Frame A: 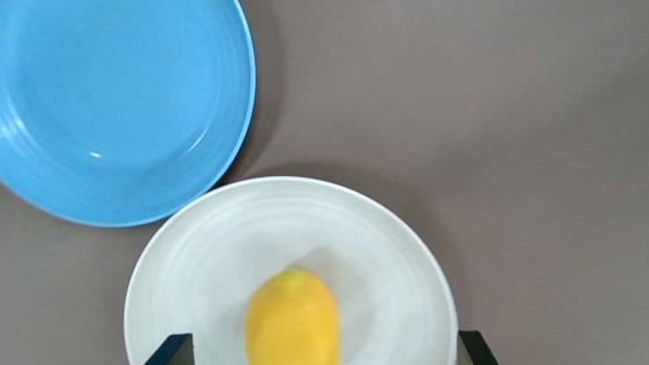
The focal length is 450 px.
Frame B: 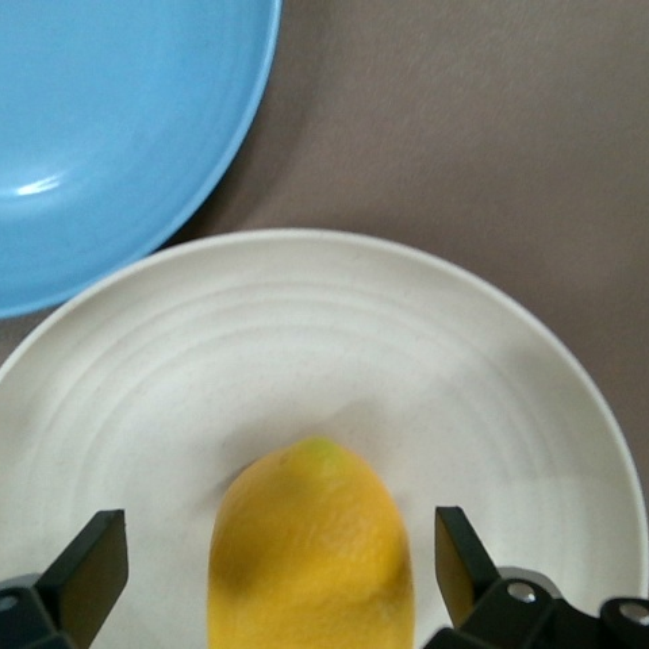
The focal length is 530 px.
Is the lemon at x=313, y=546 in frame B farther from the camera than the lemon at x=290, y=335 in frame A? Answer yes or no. No.
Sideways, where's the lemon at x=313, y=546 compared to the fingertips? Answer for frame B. Right: 0.010 m.
